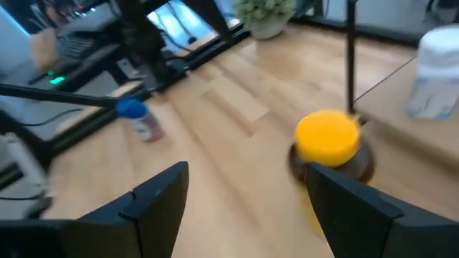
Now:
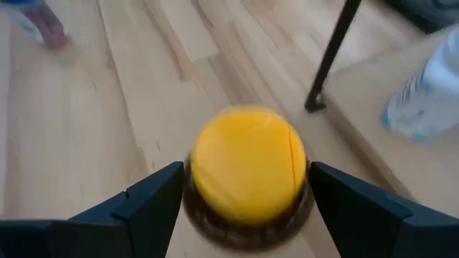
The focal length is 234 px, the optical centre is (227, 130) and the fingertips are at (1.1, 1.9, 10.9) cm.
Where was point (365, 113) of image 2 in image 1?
[394, 114]
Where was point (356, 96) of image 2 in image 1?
[382, 105]
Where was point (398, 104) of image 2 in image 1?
[411, 99]
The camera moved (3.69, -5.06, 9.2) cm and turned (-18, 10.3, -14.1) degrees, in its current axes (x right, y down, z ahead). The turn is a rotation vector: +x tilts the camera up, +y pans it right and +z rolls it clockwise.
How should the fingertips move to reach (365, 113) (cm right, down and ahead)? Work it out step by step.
Same point in image 1: (394, 114)
Lens distortion: small
Corrected for the turn = (394, 114) rotated by (18, -10.3, 14.1) degrees = (350, 78)
Parallax in y = 78 - 113 = -35 px
Pixels from centre = 78 - 130 = -52 px
Depth = (focal length * move down - pixels from centre * move ahead) / parallax = (234 * (-5.06) - (-52) * 9.2) / (-35) = (-1184.04 - (-478.4)) / (-35) = -705.64 / (-35) = 20.2 cm
Right of the camera ~ 12.1 cm
Down from the camera ~ -1.4 cm
Offset = (right, down, depth) - fingertips = (12.1, -1.4, 20.2) - (1.1, 1.9, 10.9) = (11.0, -3.3, 9.3) cm
Would the fingertips close on that exact spot? no
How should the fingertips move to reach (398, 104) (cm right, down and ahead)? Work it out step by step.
Same point in image 1: (411, 99)
Lens distortion: small
Corrected for the turn = (411, 99) rotated by (18, -10.3, 14.1) degrees = (370, 68)
Parallax in y = 68 - 104 = -36 px
Pixels from centre = 68 - 130 = -62 px
Depth = (focal length * move down - pixels from centre * move ahead) / parallax = (234 * (-5.06) - (-62) * 9.2) / (-36) = (-1184.04 - (-570.4)) / (-36) = -613.64 / (-36) = 17.0 cm
Right of the camera ~ 12.6 cm
Down from the camera ~ -1.9 cm
Offset = (right, down, depth) - fingertips = (12.6, -1.9, 17.0) - (1.1, 1.9, 10.9) = (11.5, -3.8, 6.1) cm
Would the fingertips close on that exact spot? no
